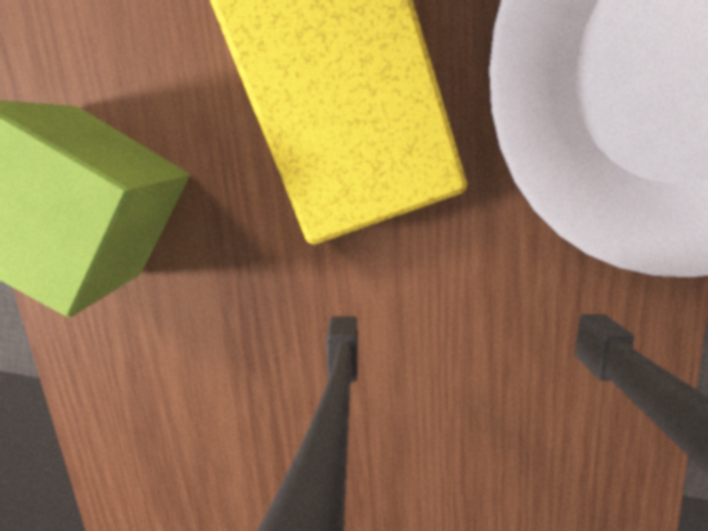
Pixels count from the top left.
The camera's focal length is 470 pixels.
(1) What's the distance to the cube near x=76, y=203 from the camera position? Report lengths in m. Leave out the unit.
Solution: 0.145
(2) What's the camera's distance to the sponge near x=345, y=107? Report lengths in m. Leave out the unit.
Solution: 0.159
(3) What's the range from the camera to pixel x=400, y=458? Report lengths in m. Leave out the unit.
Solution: 0.226
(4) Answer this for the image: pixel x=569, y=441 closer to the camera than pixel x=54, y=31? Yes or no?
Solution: no
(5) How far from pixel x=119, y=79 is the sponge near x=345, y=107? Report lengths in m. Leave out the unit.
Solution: 0.094
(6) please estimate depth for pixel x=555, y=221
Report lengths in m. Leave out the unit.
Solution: 0.174
